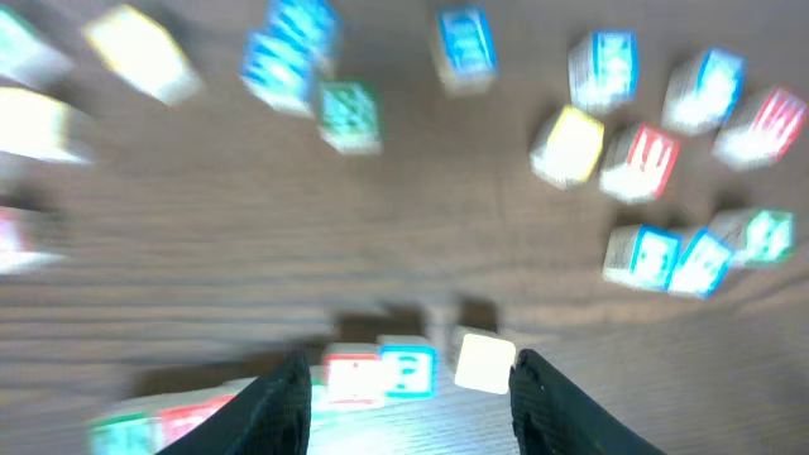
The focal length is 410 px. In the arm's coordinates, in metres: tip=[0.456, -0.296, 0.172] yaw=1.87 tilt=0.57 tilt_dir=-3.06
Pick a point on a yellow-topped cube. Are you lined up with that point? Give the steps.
Yellow-topped cube: at (565, 151)
Where the gripper would land: (367, 306)
Offset right in the image ≈ 0.120 m
Offset up in the image ≈ 0.099 m
Image right, in the arm's axes = (cos(yaw), sin(yaw)) = (cos(1.87), sin(1.87)) = (-0.295, 0.956)
Image up, in the arm's axes = (-sin(yaw), cos(yaw)) = (-0.956, -0.295)
Move = offset right · image right + offset up · image up = 0.120 · (-0.295, 0.956) + 0.099 · (-0.956, -0.295) = (-0.130, 0.086) m
New position = tip + move = (0.456, -0.296) + (-0.130, 0.086) = (0.326, -0.210) m
Distance to move = √((-0.130)² + 0.086²) = 0.156 m
Lined up (within 0.02 m)? 0.156 ≥ 0.02, so no
